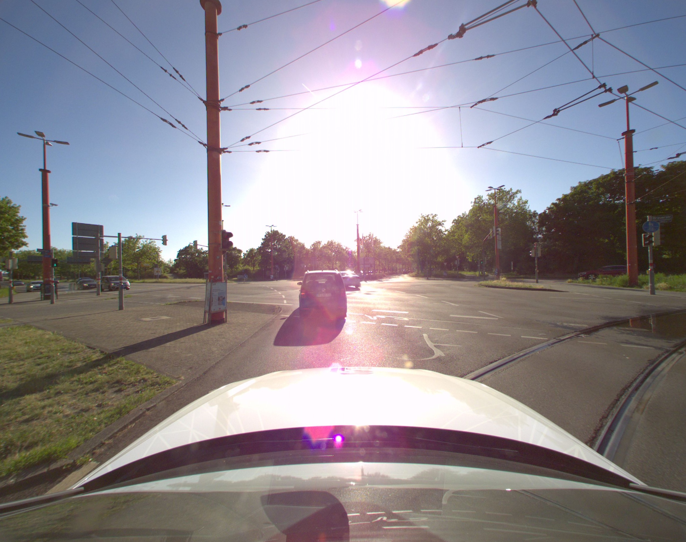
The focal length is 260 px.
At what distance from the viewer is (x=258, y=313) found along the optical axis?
9921mm

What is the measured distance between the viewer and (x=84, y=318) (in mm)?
8692

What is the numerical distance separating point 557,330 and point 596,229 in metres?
36.2

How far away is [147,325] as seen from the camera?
7376 millimetres

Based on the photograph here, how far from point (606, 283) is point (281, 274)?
71049mm

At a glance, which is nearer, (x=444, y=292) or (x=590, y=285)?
(x=444, y=292)

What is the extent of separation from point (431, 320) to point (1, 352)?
31.7ft

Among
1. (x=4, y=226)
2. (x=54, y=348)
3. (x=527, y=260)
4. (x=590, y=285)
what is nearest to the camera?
(x=54, y=348)

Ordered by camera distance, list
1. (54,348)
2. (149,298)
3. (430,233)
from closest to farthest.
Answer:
(54,348) < (149,298) < (430,233)

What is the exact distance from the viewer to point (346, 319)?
828cm

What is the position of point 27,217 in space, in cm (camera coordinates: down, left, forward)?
(-729, 4576, 3664)

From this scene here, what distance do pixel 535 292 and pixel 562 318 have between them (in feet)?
27.8

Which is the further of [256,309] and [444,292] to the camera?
[444,292]

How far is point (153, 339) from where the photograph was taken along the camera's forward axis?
227 inches

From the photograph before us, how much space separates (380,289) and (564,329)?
13.6 meters

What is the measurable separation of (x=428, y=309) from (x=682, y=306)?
9.04 meters

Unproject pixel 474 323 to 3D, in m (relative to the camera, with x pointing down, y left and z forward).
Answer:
(1.52, -3.58, 7.25)

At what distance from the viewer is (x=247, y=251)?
7893cm

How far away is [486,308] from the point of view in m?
10.0

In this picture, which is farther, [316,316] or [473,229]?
[473,229]

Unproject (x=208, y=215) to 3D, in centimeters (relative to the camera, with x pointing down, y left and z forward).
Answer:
(-165, 434, 799)

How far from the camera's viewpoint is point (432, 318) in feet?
26.7

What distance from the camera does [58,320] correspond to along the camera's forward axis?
8195mm
